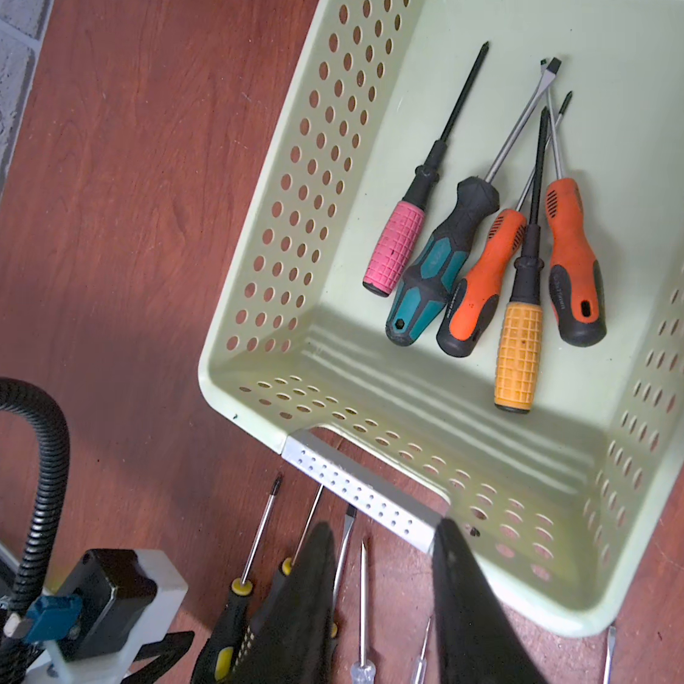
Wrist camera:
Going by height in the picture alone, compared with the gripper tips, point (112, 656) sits lower.
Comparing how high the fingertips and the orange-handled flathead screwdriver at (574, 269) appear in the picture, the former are lower.
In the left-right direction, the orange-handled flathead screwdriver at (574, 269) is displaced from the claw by 9.2 cm to the right.
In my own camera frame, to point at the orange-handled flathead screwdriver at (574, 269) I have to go up.
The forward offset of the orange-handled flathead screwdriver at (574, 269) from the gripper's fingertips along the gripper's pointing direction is 13.5 cm.
